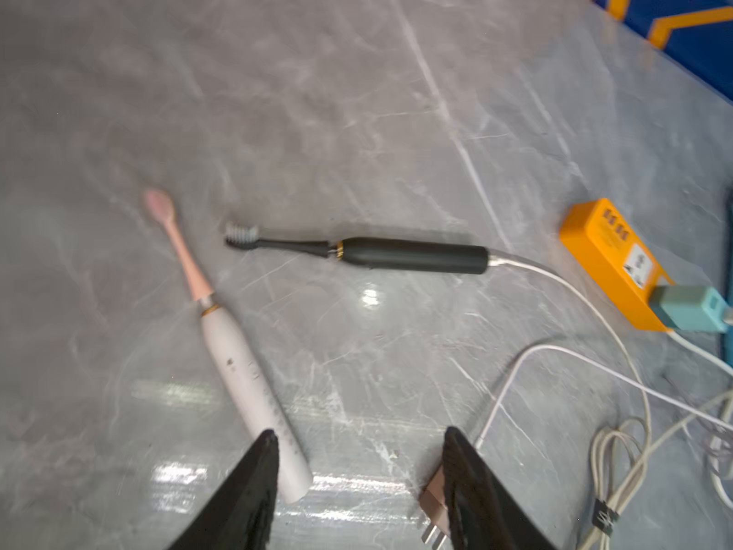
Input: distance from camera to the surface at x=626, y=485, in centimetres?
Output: Around 31.6 centimetres.
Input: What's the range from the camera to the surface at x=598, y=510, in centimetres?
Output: Around 30.9 centimetres.
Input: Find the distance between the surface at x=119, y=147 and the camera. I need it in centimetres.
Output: Around 21.1 centimetres.
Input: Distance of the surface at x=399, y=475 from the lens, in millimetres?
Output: Around 262 millimetres.
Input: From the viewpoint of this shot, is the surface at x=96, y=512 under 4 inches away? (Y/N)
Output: N.
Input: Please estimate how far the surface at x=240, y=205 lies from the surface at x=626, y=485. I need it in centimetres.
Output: Around 44.3 centimetres.
